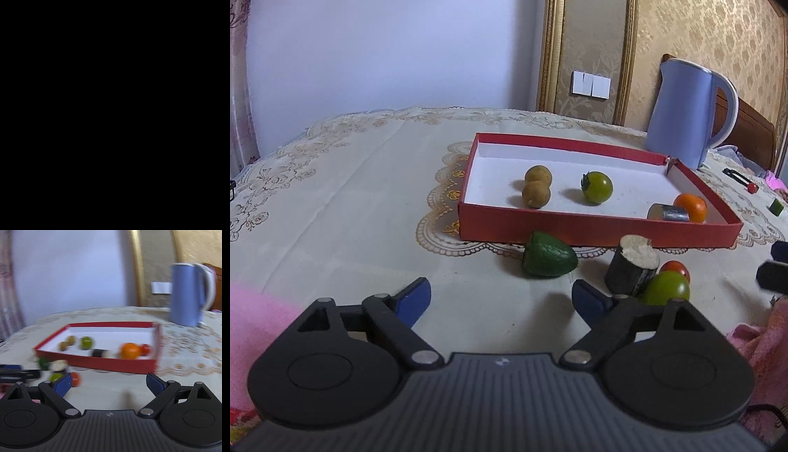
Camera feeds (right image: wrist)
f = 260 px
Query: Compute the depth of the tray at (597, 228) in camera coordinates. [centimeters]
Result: 19.0 centimeters
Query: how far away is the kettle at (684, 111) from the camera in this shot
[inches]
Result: 15.6 inches
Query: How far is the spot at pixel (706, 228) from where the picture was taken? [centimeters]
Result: 19.3 centimeters
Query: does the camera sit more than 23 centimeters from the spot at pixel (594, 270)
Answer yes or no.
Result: no
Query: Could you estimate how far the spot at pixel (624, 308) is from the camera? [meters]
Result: 0.085 meters
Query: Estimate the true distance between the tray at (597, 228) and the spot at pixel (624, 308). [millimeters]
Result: 112 millimeters
